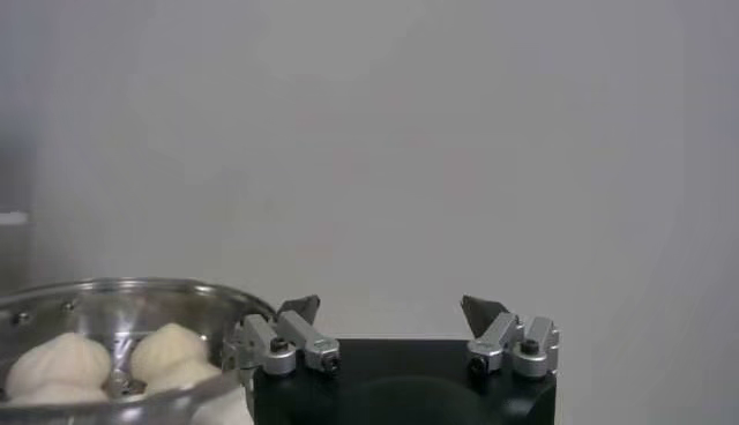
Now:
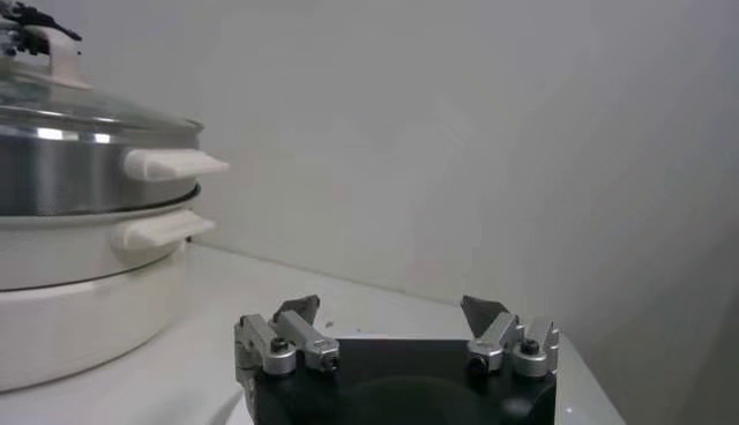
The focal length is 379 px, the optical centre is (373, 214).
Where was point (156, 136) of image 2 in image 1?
[225, 383]
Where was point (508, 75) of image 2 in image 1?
[633, 245]
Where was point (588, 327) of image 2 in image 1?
out of view
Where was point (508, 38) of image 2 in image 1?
[629, 202]
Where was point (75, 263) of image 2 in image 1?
out of view
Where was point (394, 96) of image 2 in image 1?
[489, 262]
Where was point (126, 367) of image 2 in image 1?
out of view
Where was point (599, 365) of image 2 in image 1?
out of view
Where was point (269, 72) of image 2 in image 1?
[356, 230]
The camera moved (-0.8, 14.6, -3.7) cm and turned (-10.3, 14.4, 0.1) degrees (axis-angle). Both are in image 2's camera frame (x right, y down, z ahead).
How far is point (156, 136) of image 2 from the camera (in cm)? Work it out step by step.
Match in image 1: (225, 383)
Lens distortion: small
Corrected for the turn = (225, 383) rotated by (10.3, -14.4, -0.1) degrees = (116, 324)
Shift in y = 324 - 136 = 188 px
Pixels from centre = 324 - 214 = 110 px
Depth = (focal length × move down - pixels from centre × move ahead) / shift = (379 × 14.6 - 110 × (-3.7)) / 188 = (5533.4 - (-407)) / 188 = 5940.4 / 188 = 31.6 cm
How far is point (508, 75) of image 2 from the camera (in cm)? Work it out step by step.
Match in image 1: (633, 245)
Lens distortion: small
Corrected for the turn = (633, 245) rotated by (10.3, -14.4, -0.1) degrees = (511, 176)
Shift in y = 176 - 75 = 101 px
Pixels from centre = 176 - 214 = -38 px
Depth = (focal length × move down - pixels from centre × move ahead) / shift = (379 × 14.6 - (-38) × (-3.7)) / 101 = (5533.4 - 140.6) / 101 = 5392.8 / 101 = 53.4 cm
